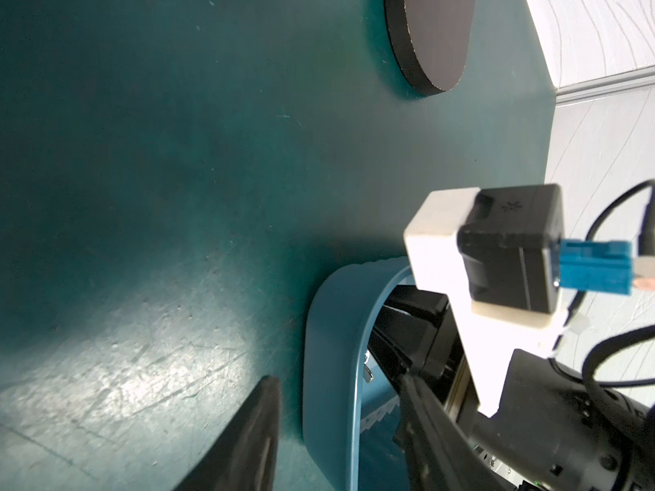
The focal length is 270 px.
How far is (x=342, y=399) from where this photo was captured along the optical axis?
15.2 cm

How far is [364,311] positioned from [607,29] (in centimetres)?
74.4

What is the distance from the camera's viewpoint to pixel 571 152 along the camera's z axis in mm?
621

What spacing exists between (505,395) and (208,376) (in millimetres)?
152

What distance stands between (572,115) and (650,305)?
42.8cm

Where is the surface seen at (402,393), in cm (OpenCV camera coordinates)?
(2.6, 4.8, 9.5)

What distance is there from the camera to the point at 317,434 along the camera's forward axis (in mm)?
173

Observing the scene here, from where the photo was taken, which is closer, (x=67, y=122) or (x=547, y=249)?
(x=547, y=249)

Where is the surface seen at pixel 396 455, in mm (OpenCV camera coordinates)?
(56, 159, 223)

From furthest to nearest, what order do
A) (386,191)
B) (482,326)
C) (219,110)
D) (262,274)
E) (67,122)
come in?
(386,191), (262,274), (219,110), (67,122), (482,326)

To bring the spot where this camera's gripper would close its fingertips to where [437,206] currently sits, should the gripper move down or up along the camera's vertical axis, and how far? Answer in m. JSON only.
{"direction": "up", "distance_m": 0.061}

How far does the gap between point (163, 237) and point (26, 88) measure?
6.5 cm

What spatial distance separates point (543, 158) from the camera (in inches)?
23.50

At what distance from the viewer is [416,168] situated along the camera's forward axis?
26.3cm

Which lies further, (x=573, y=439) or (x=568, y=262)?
(x=573, y=439)

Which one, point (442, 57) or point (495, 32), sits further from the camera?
point (495, 32)

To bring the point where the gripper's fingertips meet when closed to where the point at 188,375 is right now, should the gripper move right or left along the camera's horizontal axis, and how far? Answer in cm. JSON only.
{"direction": "left", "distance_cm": 7.8}

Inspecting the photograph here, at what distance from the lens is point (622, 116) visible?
56.4 cm

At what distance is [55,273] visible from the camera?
11.3 centimetres

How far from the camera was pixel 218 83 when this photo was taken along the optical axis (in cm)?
14.3

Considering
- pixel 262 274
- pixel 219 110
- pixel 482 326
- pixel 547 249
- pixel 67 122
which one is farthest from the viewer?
pixel 262 274

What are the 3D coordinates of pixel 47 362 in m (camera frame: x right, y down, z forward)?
(-0.109, 0.043, 0.115)

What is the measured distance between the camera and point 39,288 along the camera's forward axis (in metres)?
0.111

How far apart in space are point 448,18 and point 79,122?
0.953ft

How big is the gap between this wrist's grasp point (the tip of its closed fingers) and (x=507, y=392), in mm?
86

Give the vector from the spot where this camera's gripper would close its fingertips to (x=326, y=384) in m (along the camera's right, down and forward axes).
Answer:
(-0.006, 0.028, 0.068)

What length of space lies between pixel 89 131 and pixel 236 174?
2.35 inches
